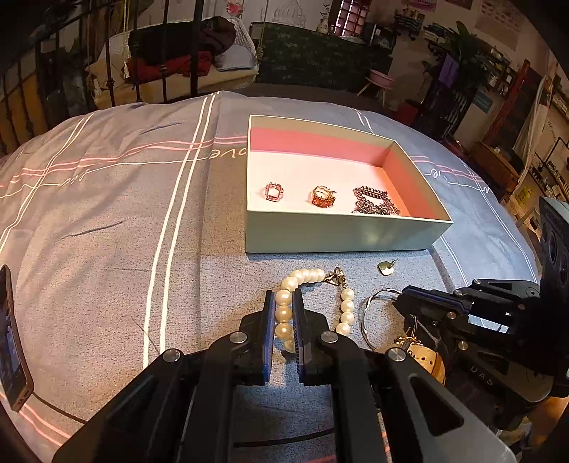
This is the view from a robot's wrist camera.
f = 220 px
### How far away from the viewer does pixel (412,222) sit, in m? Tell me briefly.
Along the camera's viewing axis, pixel (412,222) is 0.161 m out.

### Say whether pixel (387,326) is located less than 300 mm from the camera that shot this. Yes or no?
yes

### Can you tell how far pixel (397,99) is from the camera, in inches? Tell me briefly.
Measured from the camera, pixel (397,99) is 89.1 in away.

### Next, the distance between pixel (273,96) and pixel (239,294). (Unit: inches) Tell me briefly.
The real-world distance between pixel (273,96) and pixel (239,294) is approximately 81.3 in.

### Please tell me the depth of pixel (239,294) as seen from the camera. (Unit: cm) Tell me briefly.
The z-distance from the camera to pixel (239,294) is 15.1 cm.

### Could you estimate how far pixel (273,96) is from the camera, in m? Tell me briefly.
Pixel (273,96) has a depth from the camera of 1.702 m.

